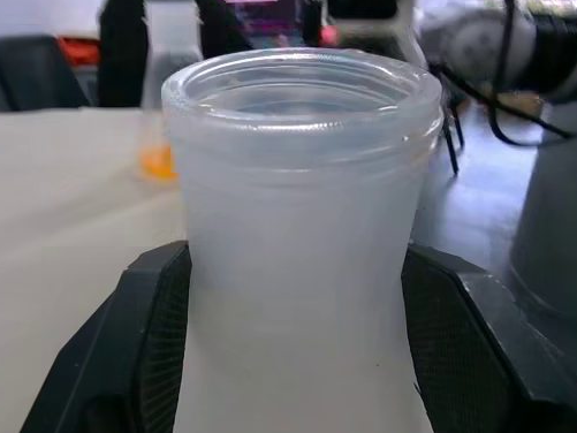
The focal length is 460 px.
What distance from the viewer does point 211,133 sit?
72 mm

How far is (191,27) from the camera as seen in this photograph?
1.275 feet

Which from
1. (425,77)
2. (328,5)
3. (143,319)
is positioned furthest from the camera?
(328,5)

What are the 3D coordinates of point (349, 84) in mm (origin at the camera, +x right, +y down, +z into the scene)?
(13, -29, 101)

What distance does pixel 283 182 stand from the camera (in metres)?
0.073

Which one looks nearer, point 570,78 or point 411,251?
point 411,251

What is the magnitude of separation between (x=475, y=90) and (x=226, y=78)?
275 mm

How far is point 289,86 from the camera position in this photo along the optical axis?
0.106m

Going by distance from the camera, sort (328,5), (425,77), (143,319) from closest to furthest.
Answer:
(143,319), (425,77), (328,5)

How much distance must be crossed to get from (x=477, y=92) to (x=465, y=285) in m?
0.295

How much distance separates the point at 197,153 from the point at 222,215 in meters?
0.012

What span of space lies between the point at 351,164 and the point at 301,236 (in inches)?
0.62

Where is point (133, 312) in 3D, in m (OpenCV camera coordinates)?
(-0.023, 0.014, 0.066)

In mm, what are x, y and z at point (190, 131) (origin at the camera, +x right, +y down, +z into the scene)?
(-16, -14, 75)

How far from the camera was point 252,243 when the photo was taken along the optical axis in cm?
8.1

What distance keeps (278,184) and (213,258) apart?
23mm

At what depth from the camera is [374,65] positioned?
0.099 metres

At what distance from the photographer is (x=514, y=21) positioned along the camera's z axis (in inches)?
12.03

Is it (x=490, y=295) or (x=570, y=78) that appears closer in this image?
(x=490, y=295)

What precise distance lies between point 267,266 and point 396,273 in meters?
0.026

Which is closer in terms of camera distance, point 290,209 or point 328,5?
point 290,209

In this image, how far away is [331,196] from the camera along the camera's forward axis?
0.075m

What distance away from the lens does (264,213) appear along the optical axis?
0.253 ft
